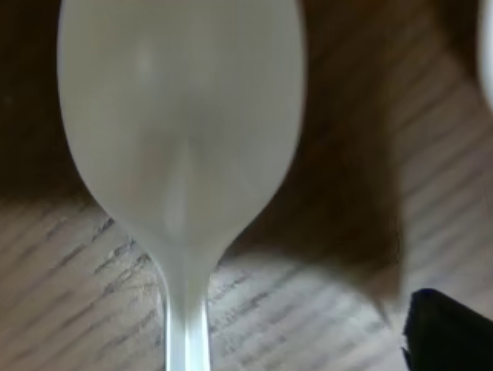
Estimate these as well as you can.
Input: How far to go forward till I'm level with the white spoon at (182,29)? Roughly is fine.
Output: 6 millimeters.
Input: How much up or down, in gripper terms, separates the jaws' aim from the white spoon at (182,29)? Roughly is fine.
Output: 56 millimeters up.
